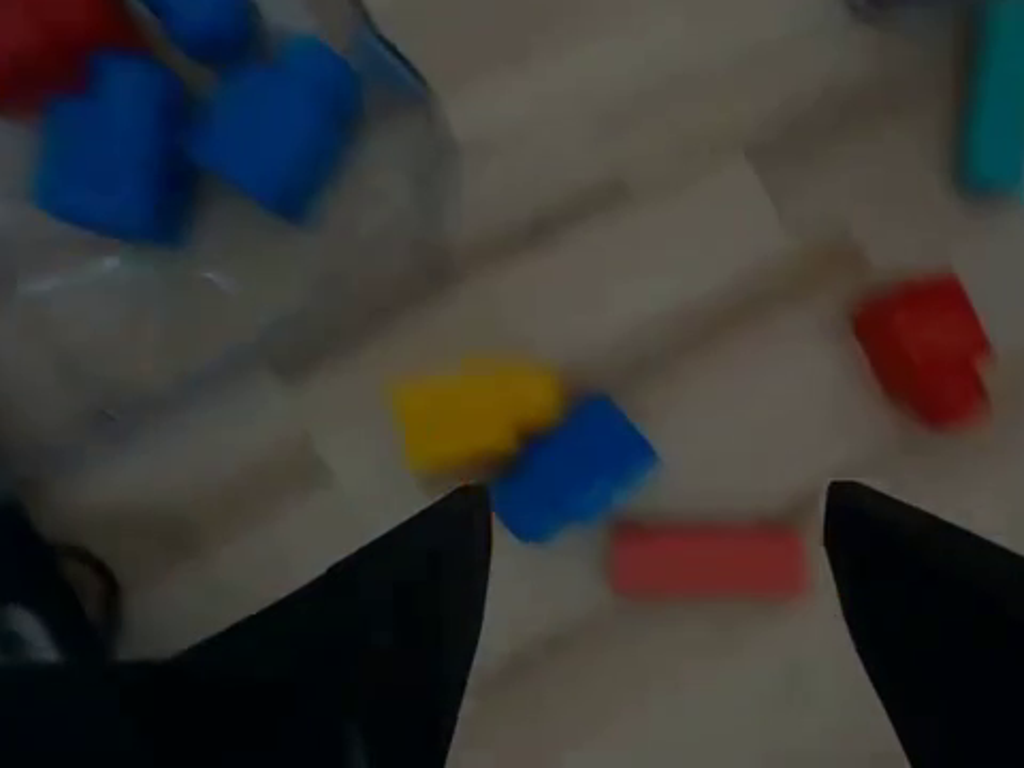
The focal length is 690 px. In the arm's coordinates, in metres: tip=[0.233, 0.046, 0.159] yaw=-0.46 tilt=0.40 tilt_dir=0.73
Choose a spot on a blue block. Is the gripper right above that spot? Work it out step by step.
Blue block: pixel (577, 472)
Going straight down, the gripper lands at: (575, 452)
Offset right in the picture ≈ 0.000 m
Offset up in the picture ≈ -0.008 m
Picture right, in the arm's axes = (cos(yaw), sin(yaw)) = (cos(-0.46), sin(-0.46)) = (0.896, -0.444)
Picture up, in the arm's axes = (-sin(yaw), cos(yaw)) = (0.444, 0.896)
Move = offset right × picture right + offset up × picture up = 0.000 × (0.896, -0.444) + (-0.008) × (0.444, 0.896) = (-0.004, -0.007) m
Goal = tip + move = (0.233, 0.046) + (-0.004, -0.007) = (0.229, 0.039) m
Distance to move = √((-0.004)² + (-0.007)²) = 0.008 m
Lined up (within 0.02 m)? 0.008 < 0.02, so yes
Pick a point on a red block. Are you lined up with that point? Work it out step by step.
Red block: pixel (675, 562)
Going straight down, the gripper lands at: (575, 452)
Offset right in the picture ≈ 0.040 m
Offset up in the picture ≈ -0.044 m
Picture right, in the arm's axes = (cos(yaw), sin(yaw)) = (cos(-0.46), sin(-0.46)) = (0.896, -0.444)
Picture up, in the arm's axes = (-sin(yaw), cos(yaw)) = (0.444, 0.896)
Move = offset right × picture right + offset up × picture up = 0.040 × (0.896, -0.444) + (-0.044) × (0.444, 0.896) = (0.016, -0.057) m
Goal = tip + move = (0.233, 0.046) + (0.016, -0.057) = (0.249, -0.011) m
Distance to move = √(0.016² + (-0.057)²) = 0.059 m
Lined up (within 0.02 m)? 0.059 ≥ 0.02, so no
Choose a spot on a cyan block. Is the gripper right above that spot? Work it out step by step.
Cyan block: pixel (1012, 35)
Going straight down, the gripper lands at: (575, 452)
Offset right in the picture ≈ 0.177 m
Offset up in the picture ≈ 0.163 m
Picture right, in the arm's axes = (cos(yaw), sin(yaw)) = (cos(-0.46), sin(-0.46)) = (0.896, -0.444)
Picture up, in the arm's axes = (-sin(yaw), cos(yaw)) = (0.444, 0.896)
Move = offset right × picture right + offset up × picture up = 0.177 × (0.896, -0.444) + 0.163 × (0.444, 0.896) = (0.231, 0.067) m
Goal = tip + move = (0.233, 0.046) + (0.231, 0.067) = (0.464, 0.113) m
Distance to move = √(0.231² + 0.067²) = 0.241 m
Lined up (within 0.02 m)? 0.241 ≥ 0.02, so no
